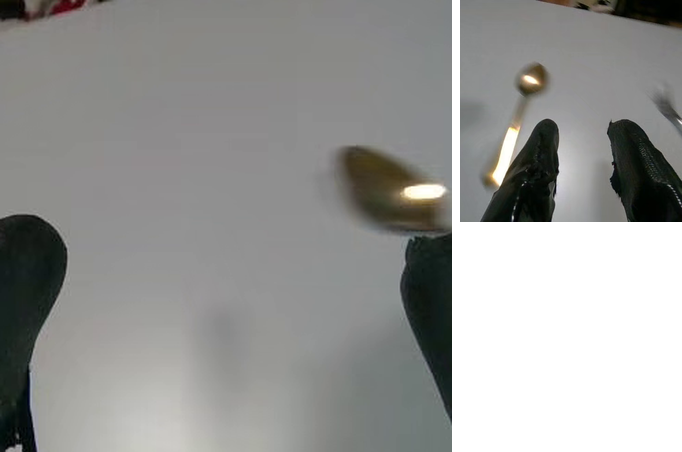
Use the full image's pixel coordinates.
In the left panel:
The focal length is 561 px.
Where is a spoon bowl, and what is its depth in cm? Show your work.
Pixel: (386, 182)
Opposite edges: (378, 226), (408, 166)
Size in the image = sqrt((408 - 378)^2 + (226 - 166)^2) = 67 px
Physical size: about 2.9 cm
Distance = focal length * physical size / size in the image = 561 * 2.9 / 67 = 24.3 cm
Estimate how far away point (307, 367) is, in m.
0.197
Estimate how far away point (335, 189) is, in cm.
28.3
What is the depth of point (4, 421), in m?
0.076
